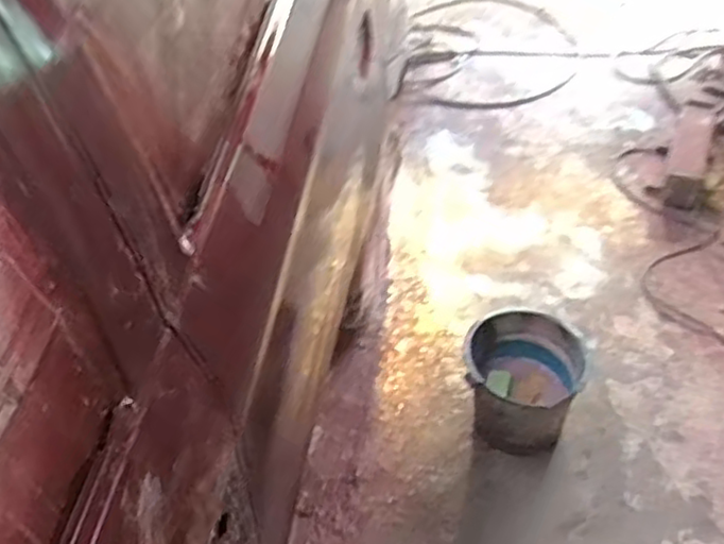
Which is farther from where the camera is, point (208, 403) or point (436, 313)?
point (436, 313)

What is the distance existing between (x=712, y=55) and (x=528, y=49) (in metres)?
0.627

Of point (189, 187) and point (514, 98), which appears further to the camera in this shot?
point (514, 98)

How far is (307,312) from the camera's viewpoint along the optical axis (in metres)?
1.906

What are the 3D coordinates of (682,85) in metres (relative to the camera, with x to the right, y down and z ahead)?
(0.943, -0.549, 2.201)

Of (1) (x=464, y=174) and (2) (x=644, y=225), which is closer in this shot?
(2) (x=644, y=225)

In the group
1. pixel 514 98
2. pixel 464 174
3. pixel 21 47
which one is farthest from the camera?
pixel 514 98

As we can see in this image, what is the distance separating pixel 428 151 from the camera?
2.385 m

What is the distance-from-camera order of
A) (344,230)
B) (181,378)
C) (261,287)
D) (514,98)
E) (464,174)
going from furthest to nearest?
(514,98) → (464,174) → (344,230) → (261,287) → (181,378)

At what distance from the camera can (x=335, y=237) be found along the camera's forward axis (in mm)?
1932

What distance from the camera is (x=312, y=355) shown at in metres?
1.839

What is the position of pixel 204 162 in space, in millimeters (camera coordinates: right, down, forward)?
(-155, -108, 736)

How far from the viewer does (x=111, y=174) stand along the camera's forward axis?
0.597 meters

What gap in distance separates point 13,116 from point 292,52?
0.660 metres

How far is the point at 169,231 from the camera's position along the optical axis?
0.673 metres

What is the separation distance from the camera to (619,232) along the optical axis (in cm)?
197.4

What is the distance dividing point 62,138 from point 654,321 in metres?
1.558

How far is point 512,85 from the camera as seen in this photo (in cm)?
260.0

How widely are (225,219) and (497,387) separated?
92.2cm

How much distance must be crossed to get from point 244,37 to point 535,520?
111.8 centimetres

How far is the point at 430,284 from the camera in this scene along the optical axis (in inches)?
78.36

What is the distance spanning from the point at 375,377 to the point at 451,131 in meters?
0.961

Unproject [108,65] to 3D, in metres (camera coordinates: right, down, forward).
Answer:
(-0.208, -0.170, 0.614)
